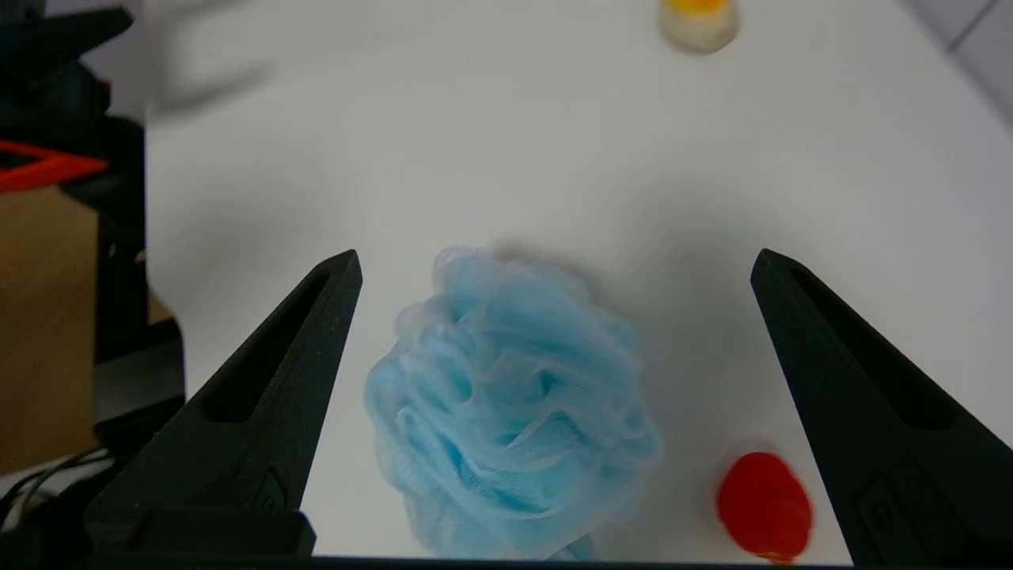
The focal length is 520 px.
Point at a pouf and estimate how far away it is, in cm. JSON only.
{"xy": [507, 412], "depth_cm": 21.4}
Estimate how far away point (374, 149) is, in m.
0.392
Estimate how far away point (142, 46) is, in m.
0.455
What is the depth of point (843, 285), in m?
0.324
